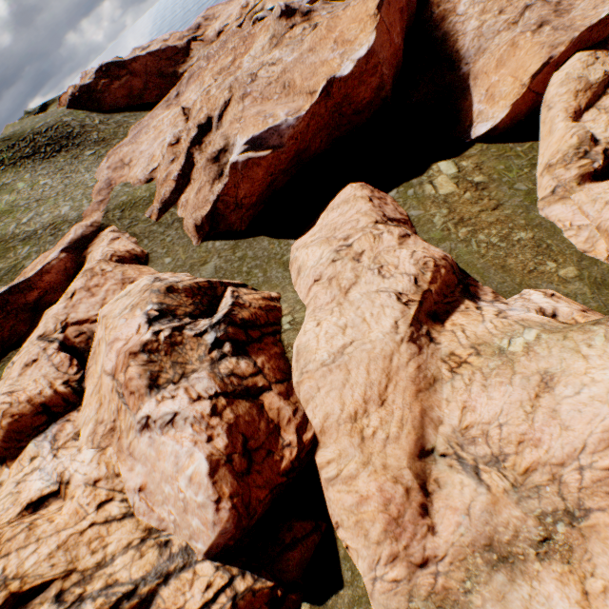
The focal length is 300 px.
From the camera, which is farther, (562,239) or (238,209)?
(238,209)

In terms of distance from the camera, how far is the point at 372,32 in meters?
26.5

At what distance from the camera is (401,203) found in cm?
2552

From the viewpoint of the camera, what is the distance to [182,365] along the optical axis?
15.4 meters

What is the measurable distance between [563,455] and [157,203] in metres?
35.9

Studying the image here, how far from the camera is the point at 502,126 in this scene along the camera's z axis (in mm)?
26328

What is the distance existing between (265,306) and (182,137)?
25.5m

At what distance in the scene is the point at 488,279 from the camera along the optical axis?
62.5ft

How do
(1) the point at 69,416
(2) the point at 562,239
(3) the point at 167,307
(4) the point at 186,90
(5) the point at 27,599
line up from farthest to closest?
(4) the point at 186,90 → (2) the point at 562,239 → (1) the point at 69,416 → (3) the point at 167,307 → (5) the point at 27,599

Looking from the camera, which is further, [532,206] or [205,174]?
[205,174]

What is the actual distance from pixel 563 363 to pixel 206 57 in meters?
59.2

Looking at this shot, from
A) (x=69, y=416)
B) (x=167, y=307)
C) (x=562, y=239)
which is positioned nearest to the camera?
(x=167, y=307)

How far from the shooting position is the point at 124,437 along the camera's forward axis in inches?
627

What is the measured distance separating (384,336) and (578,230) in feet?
49.7

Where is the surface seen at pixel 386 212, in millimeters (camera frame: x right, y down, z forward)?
(6162, -6875, 22797)

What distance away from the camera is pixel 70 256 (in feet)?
93.5

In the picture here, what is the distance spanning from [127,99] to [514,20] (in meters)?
58.5

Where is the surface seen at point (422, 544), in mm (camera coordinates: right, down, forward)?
(4775, 9685, 12273)

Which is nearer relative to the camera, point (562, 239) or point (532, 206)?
point (562, 239)

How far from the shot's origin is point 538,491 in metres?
11.0

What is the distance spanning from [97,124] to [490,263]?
199 ft

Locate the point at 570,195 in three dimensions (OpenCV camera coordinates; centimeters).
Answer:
(1781, -730, 2039)

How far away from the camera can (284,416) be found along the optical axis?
1510cm
